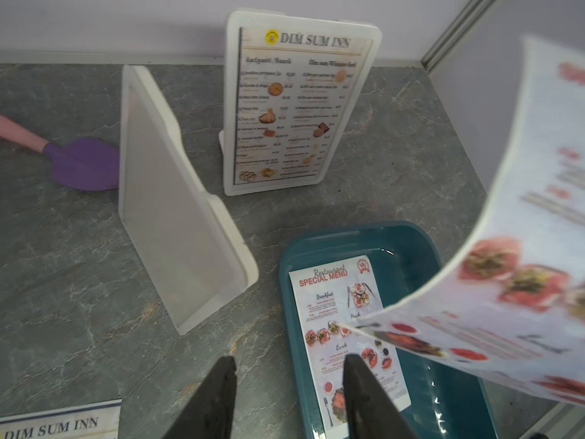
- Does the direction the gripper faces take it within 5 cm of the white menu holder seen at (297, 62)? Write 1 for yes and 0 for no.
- 0
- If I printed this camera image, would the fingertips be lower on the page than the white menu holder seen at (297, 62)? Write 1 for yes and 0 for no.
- 1
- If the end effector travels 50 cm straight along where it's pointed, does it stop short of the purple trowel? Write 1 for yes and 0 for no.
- 0
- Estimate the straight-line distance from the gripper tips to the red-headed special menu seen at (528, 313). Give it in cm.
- approx. 9.2 cm
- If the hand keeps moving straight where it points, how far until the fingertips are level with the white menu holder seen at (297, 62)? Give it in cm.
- approx. 24.9 cm
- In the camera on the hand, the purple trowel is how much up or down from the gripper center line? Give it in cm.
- 0.3 cm up
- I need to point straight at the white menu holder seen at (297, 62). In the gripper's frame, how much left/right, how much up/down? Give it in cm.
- 1.4 cm right, 10.9 cm up
